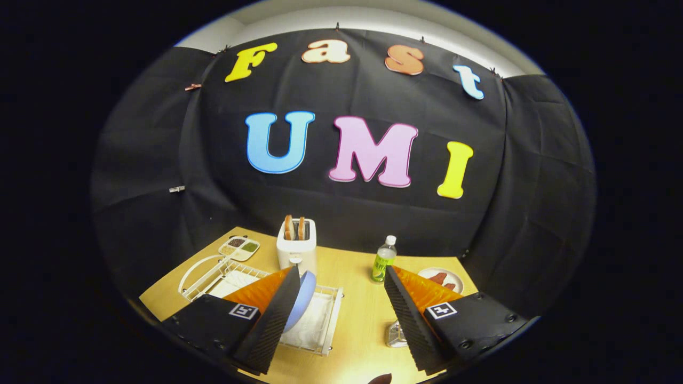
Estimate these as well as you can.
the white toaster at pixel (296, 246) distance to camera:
47 cm.
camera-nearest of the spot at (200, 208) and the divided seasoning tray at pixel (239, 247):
The divided seasoning tray at pixel (239, 247).
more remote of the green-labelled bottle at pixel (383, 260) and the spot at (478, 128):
The spot at (478, 128).
